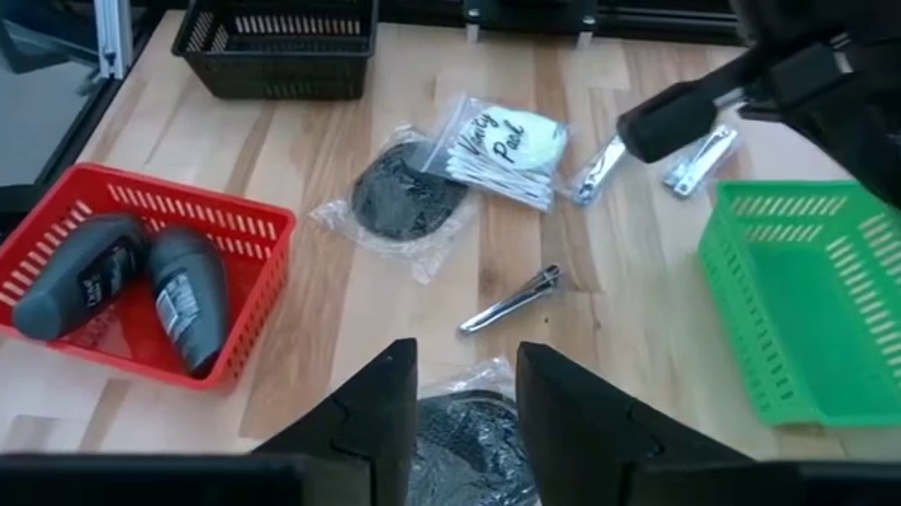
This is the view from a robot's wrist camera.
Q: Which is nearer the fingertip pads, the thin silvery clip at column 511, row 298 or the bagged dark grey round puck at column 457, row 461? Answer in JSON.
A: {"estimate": "bagged dark grey round puck"}
